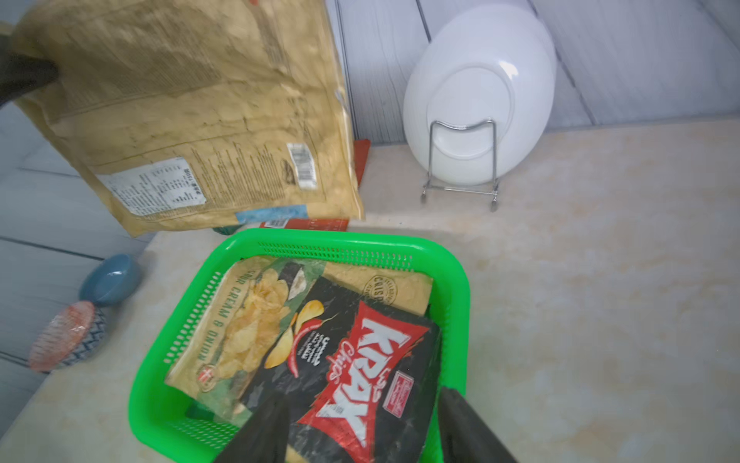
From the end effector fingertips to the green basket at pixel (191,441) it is 27.7 cm.
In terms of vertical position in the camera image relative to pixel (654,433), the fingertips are further up.
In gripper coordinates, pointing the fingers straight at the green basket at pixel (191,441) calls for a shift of 17.8 cm left and 19.3 cm down.
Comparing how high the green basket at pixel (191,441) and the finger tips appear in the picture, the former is lower.
